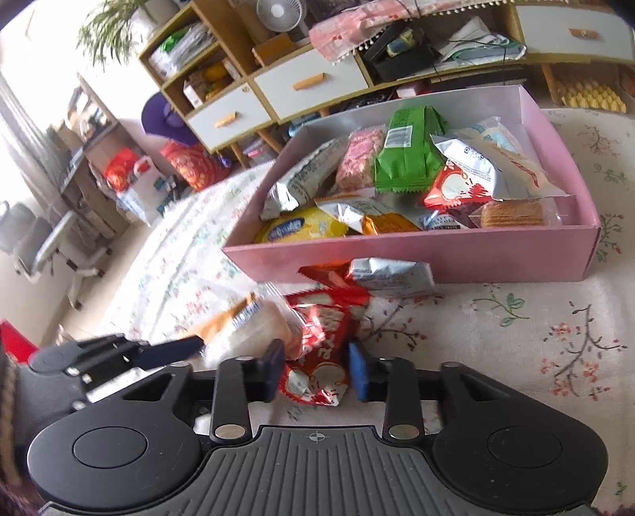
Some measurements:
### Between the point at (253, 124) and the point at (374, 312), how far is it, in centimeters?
I get 108.7 centimeters.

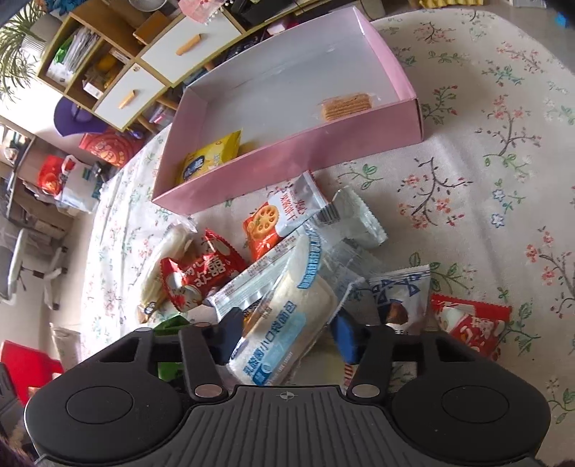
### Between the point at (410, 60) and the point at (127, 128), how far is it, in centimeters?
I get 137.3 centimeters.

